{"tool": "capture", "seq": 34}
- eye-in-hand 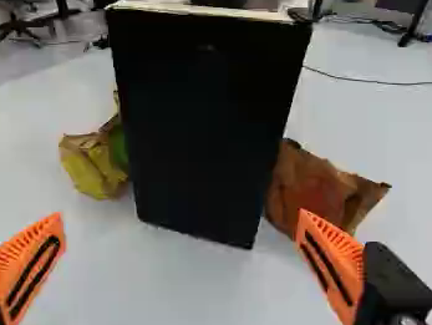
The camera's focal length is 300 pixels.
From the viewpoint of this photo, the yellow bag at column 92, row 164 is 1161 millimetres away.
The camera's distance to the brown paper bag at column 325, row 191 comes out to 1077 millimetres.
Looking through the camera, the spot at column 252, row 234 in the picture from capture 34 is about 1054 millimetres away.
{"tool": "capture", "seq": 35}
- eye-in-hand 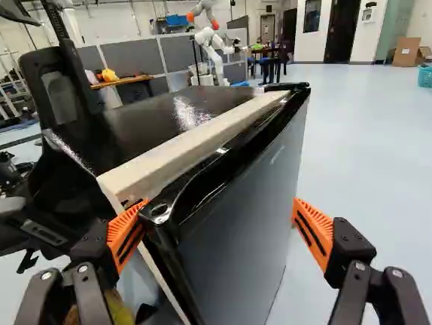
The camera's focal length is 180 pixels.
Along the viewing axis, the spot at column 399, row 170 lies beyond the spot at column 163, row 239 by 1136 millimetres.
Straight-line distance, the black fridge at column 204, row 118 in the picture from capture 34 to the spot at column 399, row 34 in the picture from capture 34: 2978 millimetres.
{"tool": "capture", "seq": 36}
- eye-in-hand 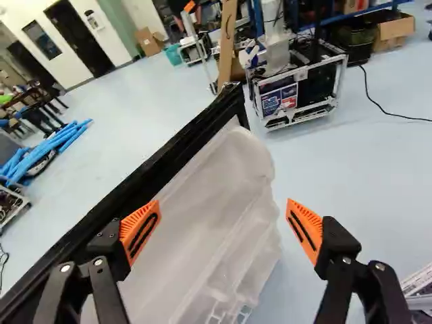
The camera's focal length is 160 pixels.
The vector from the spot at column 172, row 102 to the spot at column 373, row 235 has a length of 2530 millimetres.
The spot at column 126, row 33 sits 4883 millimetres from the camera.
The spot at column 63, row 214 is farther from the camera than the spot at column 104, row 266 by 1331 millimetres.
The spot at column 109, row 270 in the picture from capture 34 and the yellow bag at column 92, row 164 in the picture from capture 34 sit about 421 millimetres from each other.
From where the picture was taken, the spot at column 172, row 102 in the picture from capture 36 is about 2365 millimetres away.
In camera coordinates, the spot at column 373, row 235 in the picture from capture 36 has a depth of 731 millimetres.
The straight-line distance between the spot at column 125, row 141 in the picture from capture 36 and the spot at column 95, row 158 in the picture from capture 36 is 411 millimetres.
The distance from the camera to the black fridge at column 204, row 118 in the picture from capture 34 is 784 millimetres.
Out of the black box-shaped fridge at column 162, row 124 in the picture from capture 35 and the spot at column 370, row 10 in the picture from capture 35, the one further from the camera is the spot at column 370, row 10 in the picture from capture 35.
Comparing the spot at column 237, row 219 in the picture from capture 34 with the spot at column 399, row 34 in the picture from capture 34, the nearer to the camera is the spot at column 237, row 219 in the picture from capture 34.
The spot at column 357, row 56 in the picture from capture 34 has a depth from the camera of 2491 millimetres.
